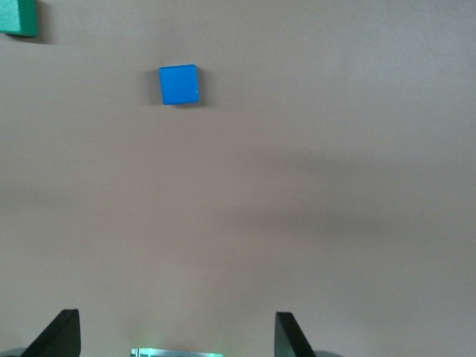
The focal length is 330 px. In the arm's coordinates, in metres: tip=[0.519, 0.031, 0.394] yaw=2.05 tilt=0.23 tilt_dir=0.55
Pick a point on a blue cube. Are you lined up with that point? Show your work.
Blue cube: at (179, 84)
Going straight down, the gripper lands at: (189, 152)
Offset right in the image ≈ -0.012 m
Offset up in the image ≈ 0.104 m
Image right, in the arm's axes = (cos(yaw), sin(yaw)) = (cos(2.05), sin(2.05)) = (-0.461, 0.887)
Image up, in the arm's axes = (-sin(yaw), cos(yaw)) = (-0.887, -0.461)
Move = offset right × image right + offset up × image up = -0.012 × (-0.461, 0.887) + 0.104 × (-0.887, -0.461) = (-0.087, -0.059) m
Goal = tip + move = (0.519, 0.031) + (-0.087, -0.059) = (0.432, -0.028) m
Length of the move = √((-0.087)² + (-0.059)²) = 0.105 m
Lined up (within 0.02 m)? 0.105 ≥ 0.02, so no
